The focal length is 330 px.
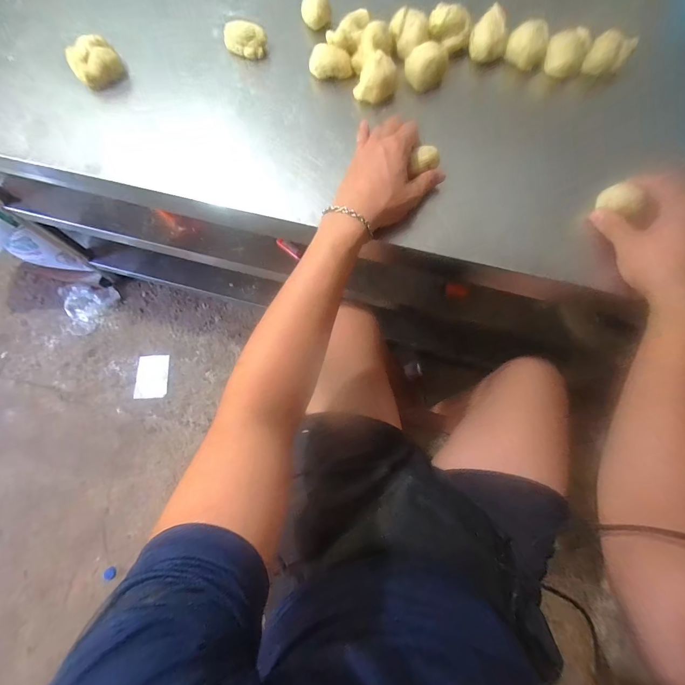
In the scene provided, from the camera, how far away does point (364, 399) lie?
56.4 cm

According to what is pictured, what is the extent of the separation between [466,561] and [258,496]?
0.286 m

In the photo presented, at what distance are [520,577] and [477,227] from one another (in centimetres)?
47.7

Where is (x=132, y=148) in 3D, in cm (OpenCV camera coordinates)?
(-27.9, -25.9, 44.6)

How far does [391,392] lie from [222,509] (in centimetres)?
40.4

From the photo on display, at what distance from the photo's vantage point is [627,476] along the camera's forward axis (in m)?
0.338

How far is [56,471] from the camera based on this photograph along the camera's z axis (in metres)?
1.077

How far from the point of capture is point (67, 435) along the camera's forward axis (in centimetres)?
109.3

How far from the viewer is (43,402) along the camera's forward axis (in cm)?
112.0

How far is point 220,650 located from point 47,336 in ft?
4.606

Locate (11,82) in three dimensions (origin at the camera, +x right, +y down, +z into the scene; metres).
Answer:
(-0.462, -0.362, 0.466)

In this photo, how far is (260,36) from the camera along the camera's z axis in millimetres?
465

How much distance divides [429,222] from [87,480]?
1270 mm

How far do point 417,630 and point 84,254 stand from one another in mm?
1270

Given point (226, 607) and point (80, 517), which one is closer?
point (226, 607)

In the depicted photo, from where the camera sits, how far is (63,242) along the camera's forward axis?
0.996 metres

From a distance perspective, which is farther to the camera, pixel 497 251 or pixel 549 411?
pixel 549 411

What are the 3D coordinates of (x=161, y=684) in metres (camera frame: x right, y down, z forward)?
(-0.085, 0.159, 0.156)

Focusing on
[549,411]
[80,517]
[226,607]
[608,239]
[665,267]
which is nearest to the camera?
[226,607]

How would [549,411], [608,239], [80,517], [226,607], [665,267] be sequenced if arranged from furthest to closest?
[80,517] > [549,411] > [608,239] > [665,267] > [226,607]

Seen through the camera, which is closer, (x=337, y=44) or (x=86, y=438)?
(x=337, y=44)

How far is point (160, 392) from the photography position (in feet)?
3.709

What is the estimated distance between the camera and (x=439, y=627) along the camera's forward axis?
0.317 meters
